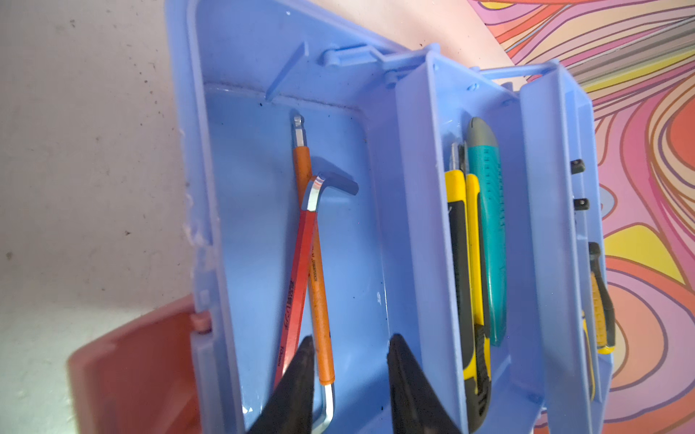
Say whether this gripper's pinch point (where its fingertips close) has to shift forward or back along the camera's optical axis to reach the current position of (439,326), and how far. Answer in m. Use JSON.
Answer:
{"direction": "forward", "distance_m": 0.030}

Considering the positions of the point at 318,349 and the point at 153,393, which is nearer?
the point at 153,393

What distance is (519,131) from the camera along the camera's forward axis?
17.5cm

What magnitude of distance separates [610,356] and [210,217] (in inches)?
13.08

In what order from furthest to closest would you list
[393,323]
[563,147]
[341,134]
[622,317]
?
[622,317], [393,323], [341,134], [563,147]

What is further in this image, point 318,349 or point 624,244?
point 624,244

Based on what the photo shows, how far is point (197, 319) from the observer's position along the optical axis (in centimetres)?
8.0

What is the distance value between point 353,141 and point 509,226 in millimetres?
137

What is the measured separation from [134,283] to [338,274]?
0.398 ft

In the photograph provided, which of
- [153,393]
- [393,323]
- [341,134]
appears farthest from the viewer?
[393,323]

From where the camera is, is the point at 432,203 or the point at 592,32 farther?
the point at 592,32

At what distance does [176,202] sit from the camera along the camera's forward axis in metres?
0.132

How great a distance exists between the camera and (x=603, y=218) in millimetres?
456

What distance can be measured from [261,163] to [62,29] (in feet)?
0.325

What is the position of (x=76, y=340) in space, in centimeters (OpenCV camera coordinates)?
(-12.2, 5.3, 10.8)

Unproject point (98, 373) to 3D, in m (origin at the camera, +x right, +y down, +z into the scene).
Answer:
(-0.063, 0.038, 0.061)

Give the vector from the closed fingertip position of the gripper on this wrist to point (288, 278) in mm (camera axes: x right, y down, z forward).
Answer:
(-42, -9, 74)

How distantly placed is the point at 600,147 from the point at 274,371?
0.656m

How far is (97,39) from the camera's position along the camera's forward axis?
116 millimetres

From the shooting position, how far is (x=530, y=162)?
15.9cm

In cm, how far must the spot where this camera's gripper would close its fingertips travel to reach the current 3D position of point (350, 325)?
10.9

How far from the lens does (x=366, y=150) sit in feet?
0.699

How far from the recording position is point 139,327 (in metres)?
0.074

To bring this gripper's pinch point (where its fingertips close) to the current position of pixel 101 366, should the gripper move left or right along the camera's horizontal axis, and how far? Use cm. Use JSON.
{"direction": "left", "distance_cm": 6.2}

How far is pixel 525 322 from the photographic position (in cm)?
18.8

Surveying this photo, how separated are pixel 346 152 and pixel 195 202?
138 mm

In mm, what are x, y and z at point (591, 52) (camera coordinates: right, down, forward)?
(461, -287, 462)
